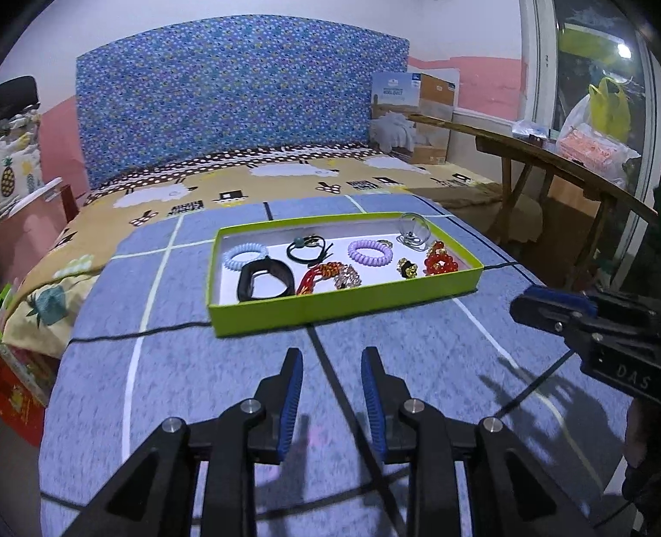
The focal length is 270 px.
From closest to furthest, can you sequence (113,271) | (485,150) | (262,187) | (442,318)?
1. (442,318)
2. (113,271)
3. (485,150)
4. (262,187)

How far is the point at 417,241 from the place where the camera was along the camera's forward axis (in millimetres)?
342

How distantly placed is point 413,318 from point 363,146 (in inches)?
60.76

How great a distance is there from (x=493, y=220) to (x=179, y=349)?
96.3 cm

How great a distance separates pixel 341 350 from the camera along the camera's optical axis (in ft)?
0.65

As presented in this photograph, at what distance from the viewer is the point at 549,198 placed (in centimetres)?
92.5

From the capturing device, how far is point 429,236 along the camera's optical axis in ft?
1.11

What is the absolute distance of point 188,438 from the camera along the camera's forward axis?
6.1 centimetres

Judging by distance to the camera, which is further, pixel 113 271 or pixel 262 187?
pixel 262 187

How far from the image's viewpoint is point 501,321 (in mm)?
231

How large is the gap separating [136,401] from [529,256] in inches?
56.57

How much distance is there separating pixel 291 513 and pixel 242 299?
176mm

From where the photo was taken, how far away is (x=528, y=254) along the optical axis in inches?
40.41

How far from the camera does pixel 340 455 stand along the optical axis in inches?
5.01

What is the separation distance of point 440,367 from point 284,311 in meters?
0.13

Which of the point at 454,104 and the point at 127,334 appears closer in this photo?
the point at 127,334

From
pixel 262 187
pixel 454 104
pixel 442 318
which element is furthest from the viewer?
pixel 454 104

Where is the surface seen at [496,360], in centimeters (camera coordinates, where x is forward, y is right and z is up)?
(18.9, 14.6, -7.8)

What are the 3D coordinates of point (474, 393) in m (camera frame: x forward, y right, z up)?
(0.164, 0.110, -0.093)

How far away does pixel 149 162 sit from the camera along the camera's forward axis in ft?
3.50

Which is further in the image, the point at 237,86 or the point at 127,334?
the point at 237,86

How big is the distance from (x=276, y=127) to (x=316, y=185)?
2.403 feet

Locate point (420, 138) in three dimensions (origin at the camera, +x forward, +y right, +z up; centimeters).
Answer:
(122.5, 47.2, 69.4)
